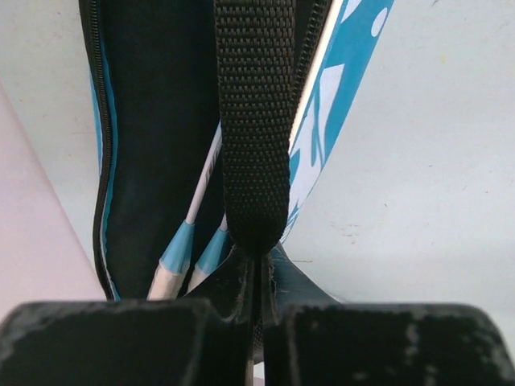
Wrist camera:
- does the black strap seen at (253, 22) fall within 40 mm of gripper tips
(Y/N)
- N.
